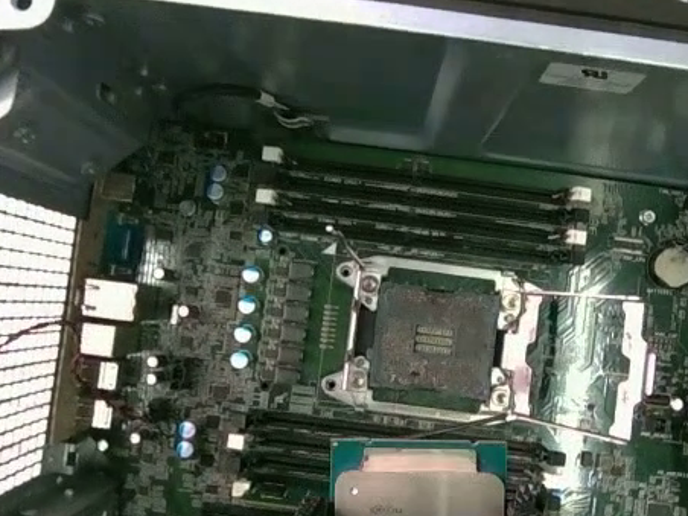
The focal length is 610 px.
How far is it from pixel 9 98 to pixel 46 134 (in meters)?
0.032

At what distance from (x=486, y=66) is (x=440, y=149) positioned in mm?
100

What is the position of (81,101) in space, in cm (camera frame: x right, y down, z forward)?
(-8.6, -5.1, 20.6)

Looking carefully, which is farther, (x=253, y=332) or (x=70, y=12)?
(x=253, y=332)

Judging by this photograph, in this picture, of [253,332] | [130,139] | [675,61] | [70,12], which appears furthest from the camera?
[253,332]

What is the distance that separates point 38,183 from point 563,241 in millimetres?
224

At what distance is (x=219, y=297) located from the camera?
301 millimetres

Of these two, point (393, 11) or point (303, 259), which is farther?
point (303, 259)

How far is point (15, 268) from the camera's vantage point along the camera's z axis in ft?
0.749

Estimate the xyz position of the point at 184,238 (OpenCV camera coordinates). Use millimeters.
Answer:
(-78, -10, 305)

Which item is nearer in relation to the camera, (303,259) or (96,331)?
(96,331)

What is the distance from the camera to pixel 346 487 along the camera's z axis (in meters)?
0.148

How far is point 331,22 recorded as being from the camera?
6.11 inches

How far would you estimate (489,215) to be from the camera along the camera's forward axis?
0.297 m

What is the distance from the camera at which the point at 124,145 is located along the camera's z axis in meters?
0.249

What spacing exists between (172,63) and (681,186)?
0.245 m

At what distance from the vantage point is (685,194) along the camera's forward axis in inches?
11.61

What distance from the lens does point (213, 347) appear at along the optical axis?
0.982 ft

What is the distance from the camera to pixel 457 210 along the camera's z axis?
11.72 inches

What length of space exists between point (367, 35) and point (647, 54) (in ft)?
0.237

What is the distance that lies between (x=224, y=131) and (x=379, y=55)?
129 millimetres

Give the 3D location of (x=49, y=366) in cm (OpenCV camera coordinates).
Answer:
(-12.4, 4.6, 25.9)

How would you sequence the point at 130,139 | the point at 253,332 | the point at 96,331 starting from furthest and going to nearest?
the point at 253,332
the point at 96,331
the point at 130,139
